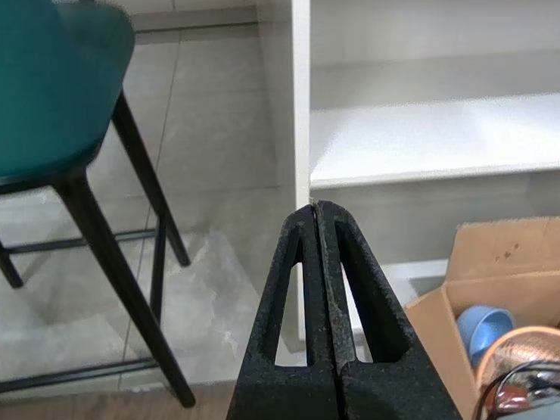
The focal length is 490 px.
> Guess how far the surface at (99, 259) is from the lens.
26.2 inches.
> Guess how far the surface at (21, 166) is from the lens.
20.1 inches.
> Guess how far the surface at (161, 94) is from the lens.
71.0 inches.
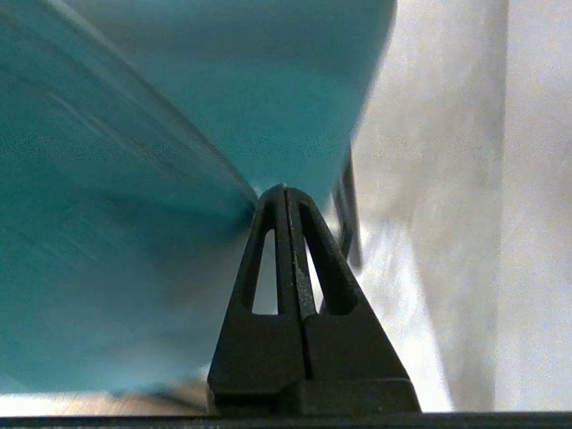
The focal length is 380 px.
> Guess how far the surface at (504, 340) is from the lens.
22.7 inches.
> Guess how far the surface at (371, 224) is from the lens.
34.4 inches.
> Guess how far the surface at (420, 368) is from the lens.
27.1 inches.
